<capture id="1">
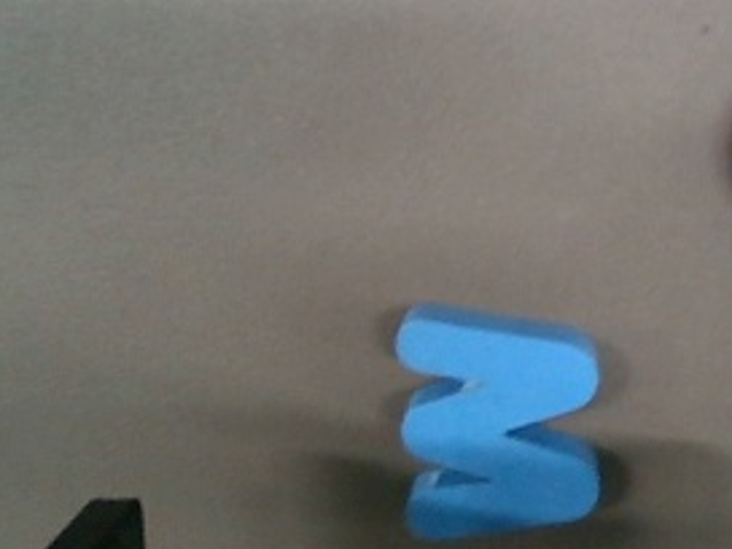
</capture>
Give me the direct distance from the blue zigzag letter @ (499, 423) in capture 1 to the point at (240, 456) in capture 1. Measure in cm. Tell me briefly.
Estimated: 4.6 cm.
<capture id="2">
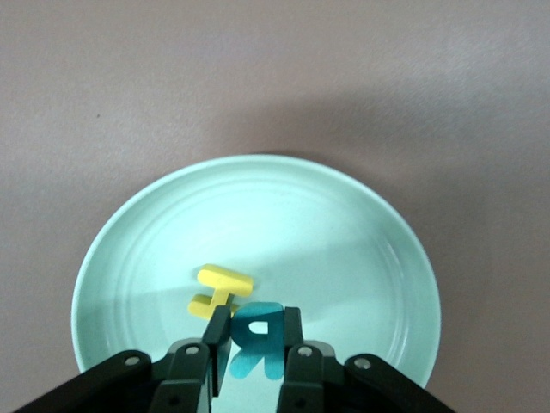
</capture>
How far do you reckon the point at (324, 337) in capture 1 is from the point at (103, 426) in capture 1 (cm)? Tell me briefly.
~4.2 cm
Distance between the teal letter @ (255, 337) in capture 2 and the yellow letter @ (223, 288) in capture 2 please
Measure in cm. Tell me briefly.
Around 4.7 cm, point to point.
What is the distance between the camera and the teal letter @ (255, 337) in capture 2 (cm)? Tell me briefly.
About 15.1 cm.
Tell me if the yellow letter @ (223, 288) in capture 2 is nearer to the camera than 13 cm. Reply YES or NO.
NO
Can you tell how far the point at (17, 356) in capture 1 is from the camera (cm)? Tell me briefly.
The point at (17, 356) in capture 1 sits about 18.7 cm away.
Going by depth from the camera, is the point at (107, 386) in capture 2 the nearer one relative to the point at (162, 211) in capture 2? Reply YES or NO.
YES
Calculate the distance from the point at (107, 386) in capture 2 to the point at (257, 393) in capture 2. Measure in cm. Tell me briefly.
About 13.9 cm.
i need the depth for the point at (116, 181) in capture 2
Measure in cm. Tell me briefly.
The depth is 18.6 cm.
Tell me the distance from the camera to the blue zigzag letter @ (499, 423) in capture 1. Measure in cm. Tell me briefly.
Estimated at 16.7 cm.
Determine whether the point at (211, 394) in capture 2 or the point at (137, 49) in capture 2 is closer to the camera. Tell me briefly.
The point at (211, 394) in capture 2.
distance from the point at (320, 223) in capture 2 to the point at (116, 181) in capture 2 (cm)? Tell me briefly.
Around 11.7 cm.
